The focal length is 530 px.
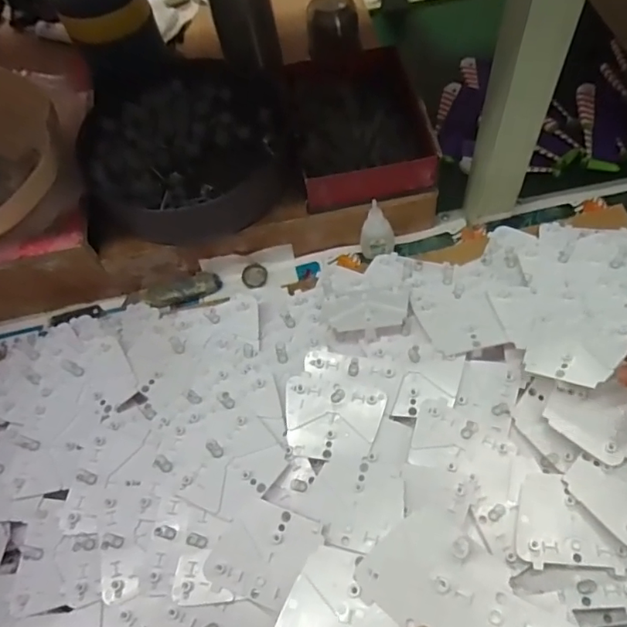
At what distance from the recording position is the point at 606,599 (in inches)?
13.95

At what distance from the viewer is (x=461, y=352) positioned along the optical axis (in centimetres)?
44.1

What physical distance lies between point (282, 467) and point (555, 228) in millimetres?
366

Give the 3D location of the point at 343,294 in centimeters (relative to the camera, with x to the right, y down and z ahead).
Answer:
(3.0, -1.7, 49.9)

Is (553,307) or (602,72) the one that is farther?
(602,72)

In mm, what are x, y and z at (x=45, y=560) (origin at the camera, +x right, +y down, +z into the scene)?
(-202, 189, 409)

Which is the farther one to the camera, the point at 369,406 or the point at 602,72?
the point at 602,72

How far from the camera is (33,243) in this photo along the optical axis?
0.509 metres

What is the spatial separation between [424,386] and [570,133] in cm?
38.5

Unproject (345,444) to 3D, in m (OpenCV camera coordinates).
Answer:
(0.028, 0.108, 0.426)

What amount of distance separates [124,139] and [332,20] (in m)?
0.273

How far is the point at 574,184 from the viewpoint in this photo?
0.589 m

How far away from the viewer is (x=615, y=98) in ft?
2.019

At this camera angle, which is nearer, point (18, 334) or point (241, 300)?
point (241, 300)

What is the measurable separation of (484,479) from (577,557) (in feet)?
0.267

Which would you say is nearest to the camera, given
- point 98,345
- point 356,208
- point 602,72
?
point 98,345

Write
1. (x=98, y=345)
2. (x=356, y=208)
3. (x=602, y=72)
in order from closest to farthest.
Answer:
(x=98, y=345)
(x=356, y=208)
(x=602, y=72)

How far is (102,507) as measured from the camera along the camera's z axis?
0.414 metres

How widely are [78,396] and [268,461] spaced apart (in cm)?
18.2

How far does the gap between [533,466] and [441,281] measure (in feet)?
0.622

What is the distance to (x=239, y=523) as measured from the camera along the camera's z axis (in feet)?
1.281

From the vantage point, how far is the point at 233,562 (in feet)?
1.245

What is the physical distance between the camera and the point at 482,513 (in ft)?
1.272
